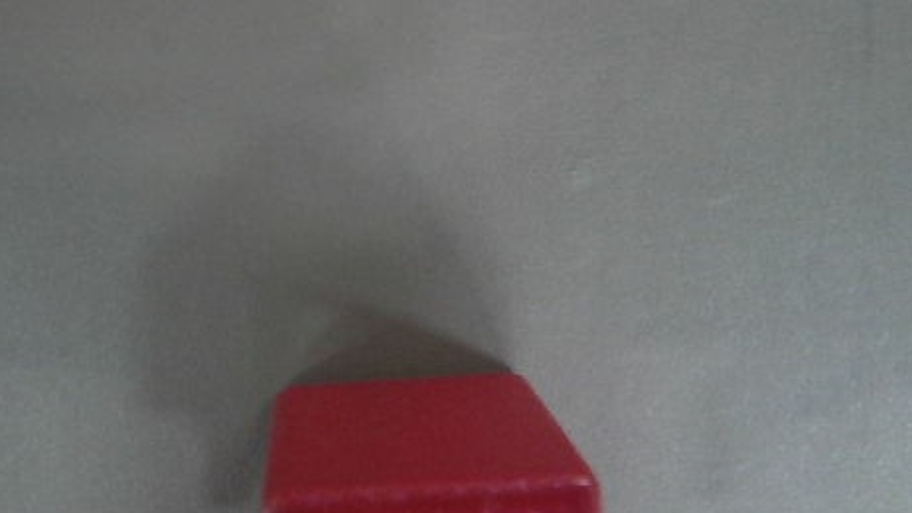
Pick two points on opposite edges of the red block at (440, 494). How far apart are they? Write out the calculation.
Physical size ≈ 4.7 cm
Opposite edges: (265, 494), (599, 494)
Size in pixels = 599 - 265 = 334 px
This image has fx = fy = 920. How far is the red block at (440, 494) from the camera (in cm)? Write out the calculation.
Distance from the camera = focal length · physical size / size in pixels = 920 · 4.7 / 334 = 12.9 cm
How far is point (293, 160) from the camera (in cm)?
17.7
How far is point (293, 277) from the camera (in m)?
0.179
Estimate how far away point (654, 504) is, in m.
0.185
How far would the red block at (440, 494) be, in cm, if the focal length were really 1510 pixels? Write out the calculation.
Distance from the camera = focal length · physical size / size in pixels = 1510 · 4.7 / 334 = 21.2 cm
